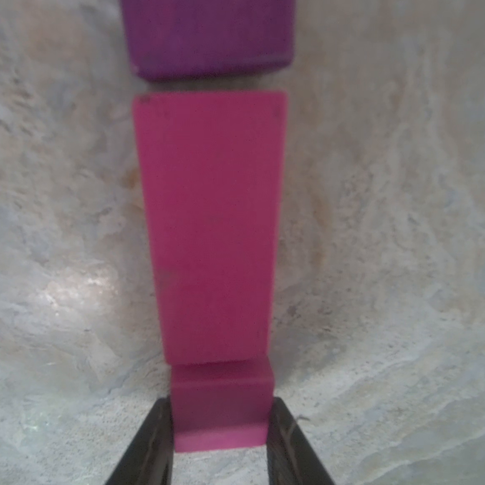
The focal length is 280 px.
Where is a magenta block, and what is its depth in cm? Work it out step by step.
Location: (223, 395)
Opposite edges: (172, 408), (272, 400)
Size in the image = sqrt((272 - 172)^2 + (408 - 400)^2) = 100 px
Physical size ≈ 3.0 cm
Distance from the camera = focal length * physical size / size in the image = 280 * 3.0 / 100 = 8.4 cm
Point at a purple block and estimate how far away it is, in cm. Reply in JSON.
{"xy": [198, 30], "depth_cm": 4.7}
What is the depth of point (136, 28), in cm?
4.6
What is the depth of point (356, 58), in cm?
6.4
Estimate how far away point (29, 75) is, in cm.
6.0
